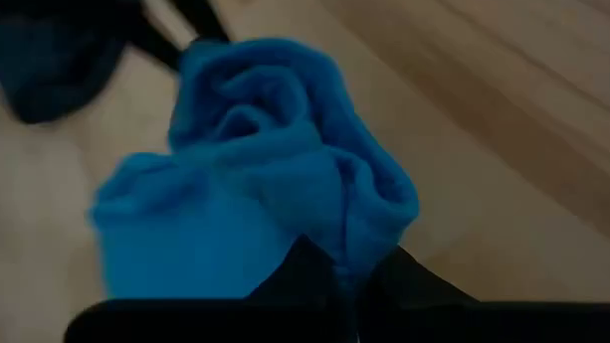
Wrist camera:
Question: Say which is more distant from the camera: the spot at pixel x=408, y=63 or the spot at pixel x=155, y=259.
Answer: It's the spot at pixel x=408, y=63.

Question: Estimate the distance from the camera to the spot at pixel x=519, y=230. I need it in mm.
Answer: It's roughly 143 mm from the lens.

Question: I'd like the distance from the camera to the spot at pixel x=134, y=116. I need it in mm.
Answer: I'd estimate 286 mm.

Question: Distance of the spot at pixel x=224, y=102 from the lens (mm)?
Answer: It's 126 mm away.

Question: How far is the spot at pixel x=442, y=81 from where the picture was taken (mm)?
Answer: The depth is 179 mm.

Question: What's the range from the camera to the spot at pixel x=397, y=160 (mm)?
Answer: 176 mm, roughly.

